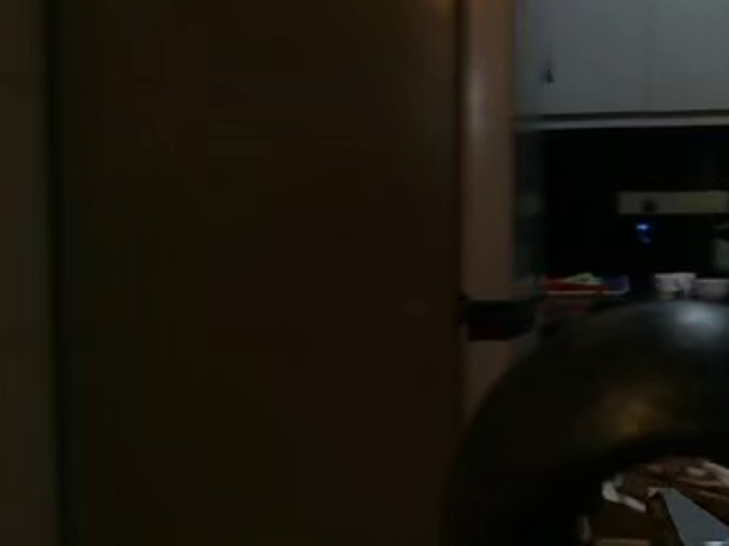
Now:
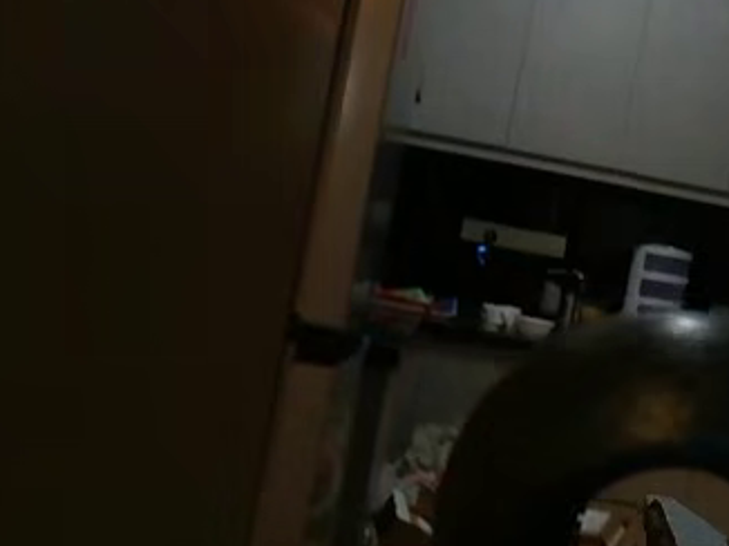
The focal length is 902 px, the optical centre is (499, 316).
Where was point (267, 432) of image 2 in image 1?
[456, 420]
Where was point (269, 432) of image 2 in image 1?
[458, 420]
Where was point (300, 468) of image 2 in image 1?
hidden
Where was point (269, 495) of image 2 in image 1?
hidden
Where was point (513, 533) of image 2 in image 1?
on the gripper
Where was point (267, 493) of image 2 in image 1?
hidden
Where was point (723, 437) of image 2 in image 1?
on the gripper
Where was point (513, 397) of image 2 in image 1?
on the gripper
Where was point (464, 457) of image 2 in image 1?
on the gripper
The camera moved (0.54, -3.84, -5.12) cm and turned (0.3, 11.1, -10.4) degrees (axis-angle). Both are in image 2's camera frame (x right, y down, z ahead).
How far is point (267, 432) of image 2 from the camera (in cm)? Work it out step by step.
Same point in image 1: (456, 420)
Lens distortion: small
Without the rotation = (456, 420) rotated by (-0.3, -11.1, 10.4) degrees = (258, 402)
Shift in y = 402 - 432 = -30 px
Pixels from centre = 402 - 316 = 86 px
Depth = (focal length × move down - pixels from centre × move ahead) / shift = (902 × (-3.84) - 86 × (-5.12)) / (-30) = (-3463.68 - (-440.32)) / (-30) = -3023.36 / (-30) = 100.8 cm
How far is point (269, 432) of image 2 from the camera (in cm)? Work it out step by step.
Same point in image 1: (458, 420)
Lens distortion: small
Without the rotation = (458, 420) rotated by (-0.3, -11.1, 10.4) degrees = (261, 402)
Shift in y = 402 - 432 = -30 px
Pixels from centre = 402 - 316 = 86 px
Depth = (focal length × move down - pixels from centre × move ahead) / shift = (902 × (-3.84) - 86 × (-5.12)) / (-30) = (-3463.68 - (-440.32)) / (-30) = -3023.36 / (-30) = 100.8 cm
